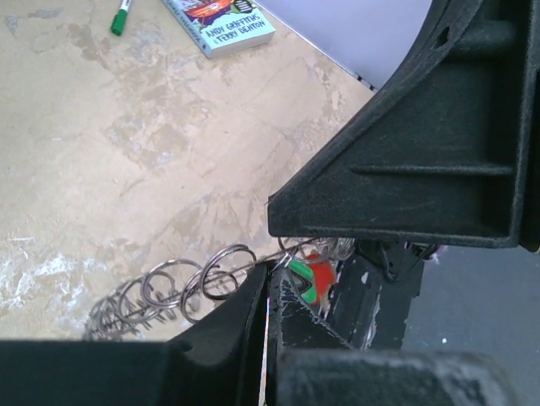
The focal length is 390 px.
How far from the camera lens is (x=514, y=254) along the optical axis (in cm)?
65.7

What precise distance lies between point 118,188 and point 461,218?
0.376 metres

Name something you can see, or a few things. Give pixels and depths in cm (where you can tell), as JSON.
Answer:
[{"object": "keys", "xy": [313, 280]}, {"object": "book", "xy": [209, 6], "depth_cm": 58.8}, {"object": "pen", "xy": [124, 6], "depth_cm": 53.1}]

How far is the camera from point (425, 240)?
0.124 metres

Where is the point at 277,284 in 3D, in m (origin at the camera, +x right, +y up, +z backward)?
(0.002, -0.025, -0.117)

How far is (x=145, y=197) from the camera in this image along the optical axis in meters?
0.434

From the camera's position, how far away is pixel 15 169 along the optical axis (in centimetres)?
39.1

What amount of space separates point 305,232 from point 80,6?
526mm

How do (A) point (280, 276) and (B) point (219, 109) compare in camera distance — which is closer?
(A) point (280, 276)

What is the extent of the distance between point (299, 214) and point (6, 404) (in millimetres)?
109

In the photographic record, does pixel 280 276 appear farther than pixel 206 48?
No

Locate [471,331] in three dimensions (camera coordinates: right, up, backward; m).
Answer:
(0.290, -0.185, -0.535)

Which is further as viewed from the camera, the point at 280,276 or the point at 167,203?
the point at 167,203

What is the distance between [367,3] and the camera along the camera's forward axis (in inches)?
25.69

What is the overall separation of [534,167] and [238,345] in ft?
0.318

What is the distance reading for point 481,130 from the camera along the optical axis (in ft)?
0.392

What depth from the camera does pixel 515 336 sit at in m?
0.567

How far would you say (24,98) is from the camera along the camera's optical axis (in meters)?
0.427
